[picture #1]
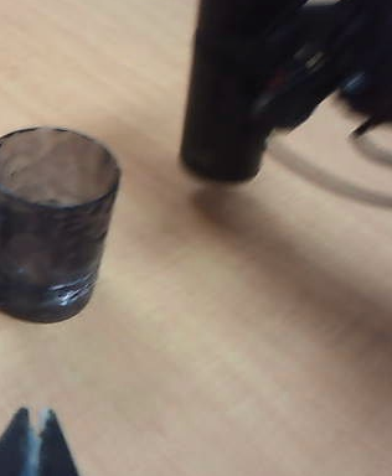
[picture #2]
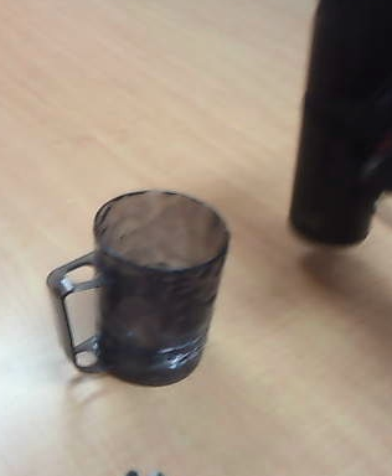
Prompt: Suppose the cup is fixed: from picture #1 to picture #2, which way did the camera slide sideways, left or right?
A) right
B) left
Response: B

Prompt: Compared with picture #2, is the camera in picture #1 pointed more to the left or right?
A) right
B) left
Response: A

